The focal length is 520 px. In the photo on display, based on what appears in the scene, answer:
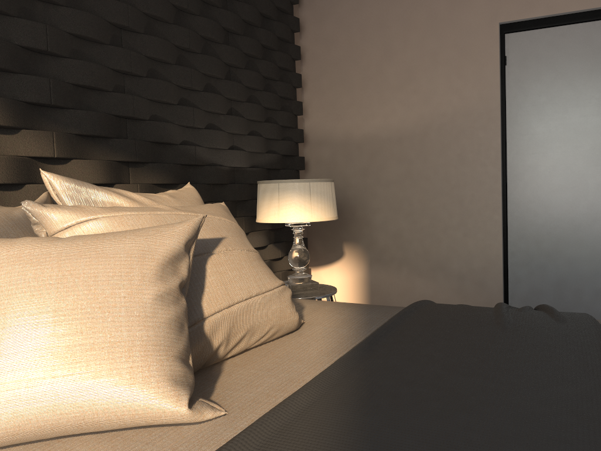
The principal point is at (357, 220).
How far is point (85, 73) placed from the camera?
6.87 feet

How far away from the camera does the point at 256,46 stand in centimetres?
322

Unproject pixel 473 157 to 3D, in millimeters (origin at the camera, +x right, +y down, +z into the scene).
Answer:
(780, -425, 3468)

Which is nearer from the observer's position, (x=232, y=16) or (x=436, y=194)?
(x=232, y=16)

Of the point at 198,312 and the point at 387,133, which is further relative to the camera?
the point at 387,133

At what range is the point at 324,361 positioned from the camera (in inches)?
50.5

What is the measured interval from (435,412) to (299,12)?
11.8 feet

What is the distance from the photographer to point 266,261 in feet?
10.9

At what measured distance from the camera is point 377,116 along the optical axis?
12.2 feet

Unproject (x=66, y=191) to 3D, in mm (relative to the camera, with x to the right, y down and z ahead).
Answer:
(-852, -84, 1511)

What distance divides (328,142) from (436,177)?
2.86 feet

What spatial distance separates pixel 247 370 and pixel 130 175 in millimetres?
1480

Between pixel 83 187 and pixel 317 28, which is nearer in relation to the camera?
pixel 83 187

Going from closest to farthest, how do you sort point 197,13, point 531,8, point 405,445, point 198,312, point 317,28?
point 405,445 → point 198,312 → point 197,13 → point 531,8 → point 317,28

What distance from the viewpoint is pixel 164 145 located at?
254cm

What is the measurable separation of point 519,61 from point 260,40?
1.68 m

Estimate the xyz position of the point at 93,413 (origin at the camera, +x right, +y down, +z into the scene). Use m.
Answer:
(-0.45, 0.33, 0.88)

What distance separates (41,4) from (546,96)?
2764mm

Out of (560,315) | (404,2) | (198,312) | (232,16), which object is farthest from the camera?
(404,2)

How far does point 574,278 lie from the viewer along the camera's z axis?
10.9 ft

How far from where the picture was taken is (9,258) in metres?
0.96

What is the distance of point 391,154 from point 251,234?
1.17 metres

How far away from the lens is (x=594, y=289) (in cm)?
327
